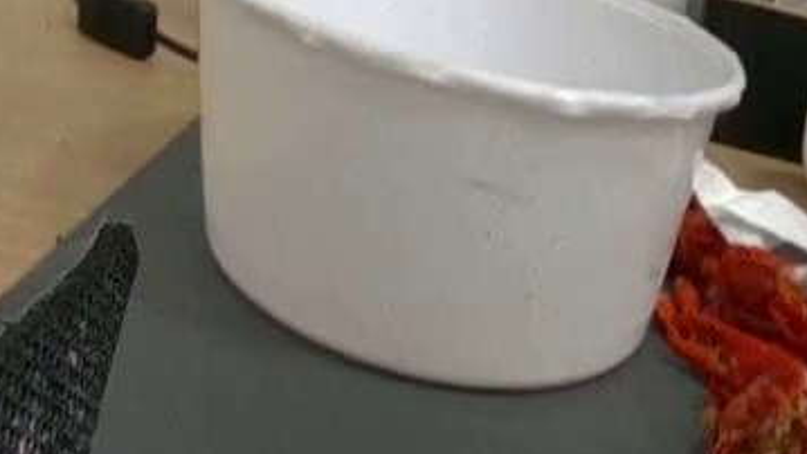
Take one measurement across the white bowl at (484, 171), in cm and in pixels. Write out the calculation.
True size ≈ 16.8 cm
Endpoints: (201, 101), (675, 219)
Size in pixels = √((675 − 201)² + (219 − 101)²) = 488 px
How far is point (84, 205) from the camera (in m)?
0.432
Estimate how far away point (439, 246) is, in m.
0.350
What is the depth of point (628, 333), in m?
0.402
